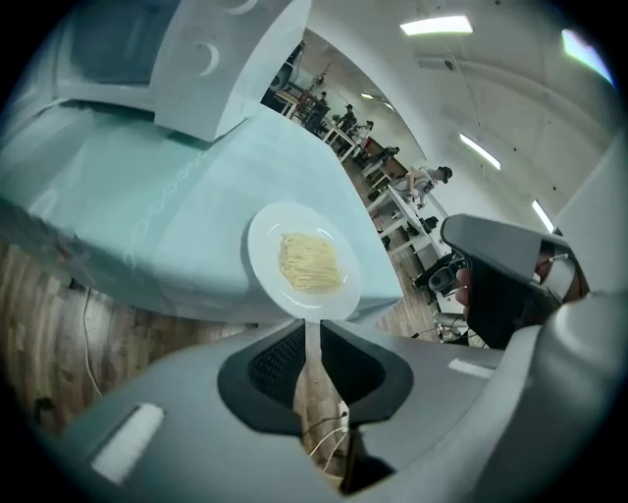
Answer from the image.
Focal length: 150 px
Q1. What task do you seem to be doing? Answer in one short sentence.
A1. I seem to be handling a plate of noodle-like food at the table.

Q2. How far into the scene is the surface at (197,195), counting from the camera?
A2. ~125 mm

Q3. Which would the camera see as farther away: the surface at (307,199) or the surface at (225,221)?
A3. the surface at (307,199)

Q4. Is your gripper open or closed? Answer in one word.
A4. Open

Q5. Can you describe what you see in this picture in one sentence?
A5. A wide-angle view shows a white plate of pale, noodle-like strips at the edge of a light blue-green table, with dark gripper fingers in front and people working at tables in a large room behind.

